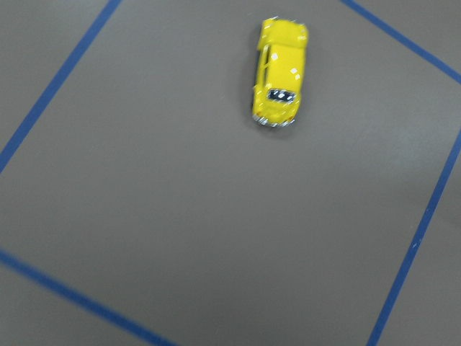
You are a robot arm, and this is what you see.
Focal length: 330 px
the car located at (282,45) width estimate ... 46 mm.
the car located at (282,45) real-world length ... 107 mm.
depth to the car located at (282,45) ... 322 mm.
